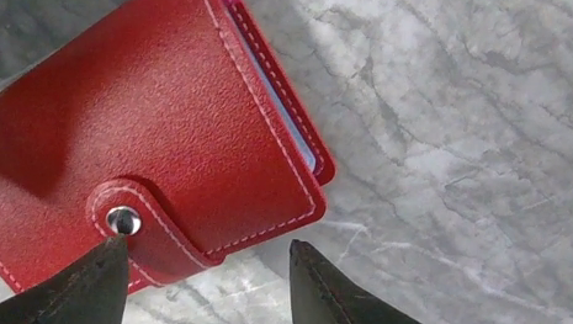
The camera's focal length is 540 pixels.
Say which is nearer to the lens: the surface at <431, 84> or the surface at <316, 308>.
Answer:
surface at <316, 308>
In the actual world, the holder at <150, 125> is how far from the surface at <479, 234>, in inches?
Answer:
4.1
i need the depth for the surface at <256, 165>
[inches]
Answer:
5.5
Along the viewing direction, how far away is the holder at <150, 125>, in inches?
Answer:
5.5
Not the pixel distance, the real one: how far is the surface at <250, 250> from the surface at <316, 308>, in inches?
Answer:
3.3
What distance is the surface at <250, 250> from the camera at, in inches?
Answer:
7.1
